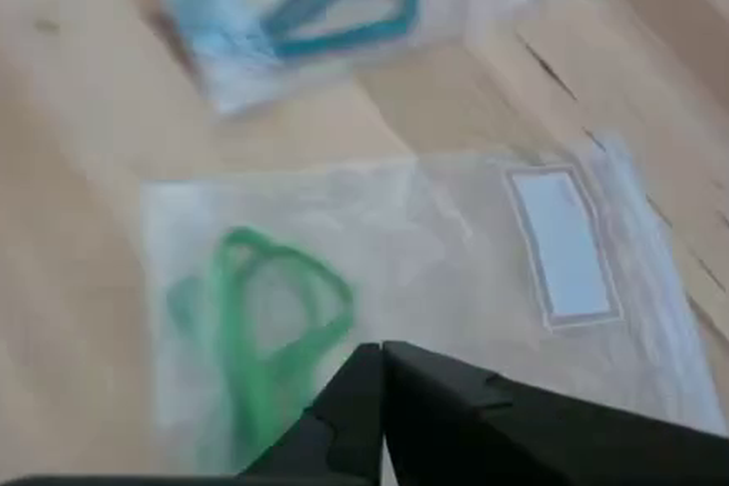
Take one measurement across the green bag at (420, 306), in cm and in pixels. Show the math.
Real span ≈ 16.6 cm
Opposite edges: (153, 328), (681, 286)
Span in pixels = √((681 − 153)² + (328 − 286)²) = 530 px
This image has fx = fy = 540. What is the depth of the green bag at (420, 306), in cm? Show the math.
Distance from the camera = focal length × real span ÷ span in pixels = 540 × 16.6 ÷ 530 = 16.9 cm
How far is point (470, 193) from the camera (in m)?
0.176
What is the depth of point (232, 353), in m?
0.158
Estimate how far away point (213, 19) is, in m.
0.186
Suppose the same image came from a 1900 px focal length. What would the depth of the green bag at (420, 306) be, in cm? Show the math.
Distance from the camera = focal length × real span ÷ span in pixels = 1900 × 16.6 ÷ 530 = 59.5 cm
